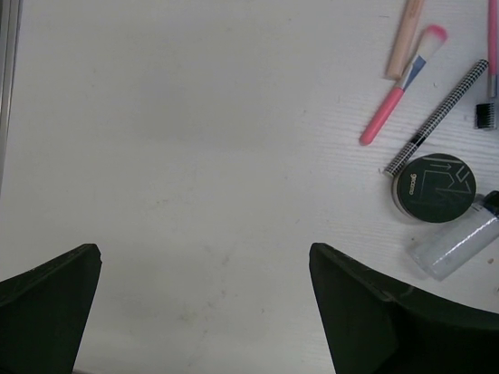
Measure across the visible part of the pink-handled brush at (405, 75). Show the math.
Physical size ≈ 12.4 cm
Edge pixels: (360, 138), (441, 27)
Apparent size = √((441 − 360)² + (138 − 27)²) = 137 px
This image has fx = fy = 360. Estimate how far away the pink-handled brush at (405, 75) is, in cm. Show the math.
Distance from the camera = focal length × physical size / apparent size = 360 × 12.4 / 137 = 32.6 cm
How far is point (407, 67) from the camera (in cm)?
33.6
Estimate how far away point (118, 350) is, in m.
0.402
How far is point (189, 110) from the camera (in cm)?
37.6
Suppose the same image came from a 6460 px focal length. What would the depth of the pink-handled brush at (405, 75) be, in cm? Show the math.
Distance from the camera = focal length × physical size / apparent size = 6460 × 12.4 / 137 = 584.7 cm
